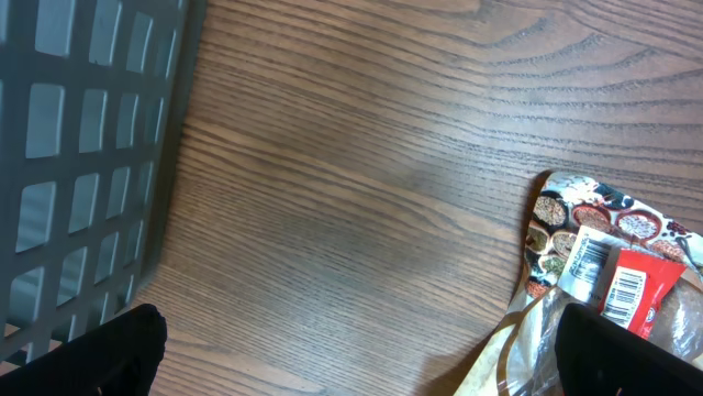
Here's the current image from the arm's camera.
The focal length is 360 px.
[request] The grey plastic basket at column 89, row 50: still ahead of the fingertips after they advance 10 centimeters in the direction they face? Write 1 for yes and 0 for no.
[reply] 0
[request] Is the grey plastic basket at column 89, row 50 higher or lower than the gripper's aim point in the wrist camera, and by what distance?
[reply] Shift 6.4 centimeters up to line up.
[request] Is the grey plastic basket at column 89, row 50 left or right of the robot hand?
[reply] Going by the photo, left.
